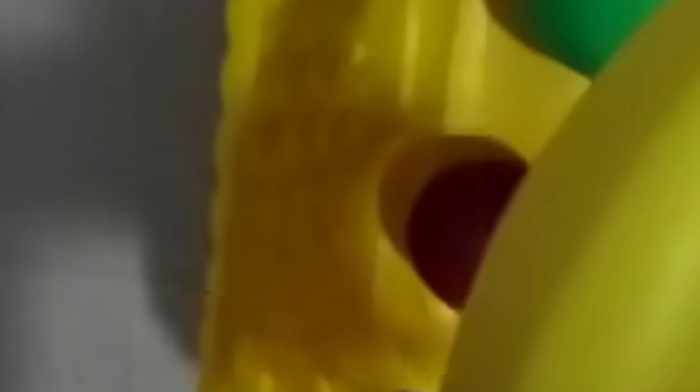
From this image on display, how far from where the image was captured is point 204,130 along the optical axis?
1.066ft

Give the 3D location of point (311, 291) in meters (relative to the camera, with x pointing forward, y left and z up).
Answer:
(0.275, 0.011, -0.027)

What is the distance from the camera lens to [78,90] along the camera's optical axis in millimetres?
331

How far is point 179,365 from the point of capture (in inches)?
13.67

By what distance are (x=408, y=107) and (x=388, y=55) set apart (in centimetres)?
1.7

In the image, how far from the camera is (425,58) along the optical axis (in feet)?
0.934

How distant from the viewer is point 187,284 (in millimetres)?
339

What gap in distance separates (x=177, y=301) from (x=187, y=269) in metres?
0.013

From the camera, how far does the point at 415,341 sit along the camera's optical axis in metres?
0.305

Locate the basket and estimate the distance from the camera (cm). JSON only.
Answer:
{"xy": [286, 33], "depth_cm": 23.6}

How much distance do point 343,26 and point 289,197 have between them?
0.050m

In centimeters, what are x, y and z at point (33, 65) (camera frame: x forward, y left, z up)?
(33.2, 11.5, 4.5)

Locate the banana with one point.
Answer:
[688,231]

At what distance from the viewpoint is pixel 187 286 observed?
1.112ft

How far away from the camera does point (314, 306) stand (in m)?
0.275

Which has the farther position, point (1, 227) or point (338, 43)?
point (1, 227)

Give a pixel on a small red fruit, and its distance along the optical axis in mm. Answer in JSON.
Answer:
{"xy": [467, 212], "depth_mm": 274}

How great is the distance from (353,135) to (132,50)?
0.305ft
